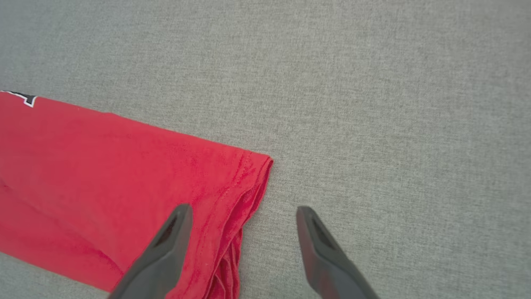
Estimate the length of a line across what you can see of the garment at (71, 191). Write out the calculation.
Physical size ≈ 14.4 cm
Edge pixels: (50, 271), (94, 111)
Size in the image = √((94 − 50)² + (271 − 111)²) = 166 px
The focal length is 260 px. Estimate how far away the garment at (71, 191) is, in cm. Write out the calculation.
Distance = focal length × physical size / size in the image = 260 × 14.4 / 166 = 22.6 cm
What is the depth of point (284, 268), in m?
0.176
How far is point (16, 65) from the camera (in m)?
0.280
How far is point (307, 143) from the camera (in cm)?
18.5
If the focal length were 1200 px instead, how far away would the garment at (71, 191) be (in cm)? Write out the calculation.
Distance = focal length × physical size / size in the image = 1200 × 14.4 / 166 = 104.1 cm
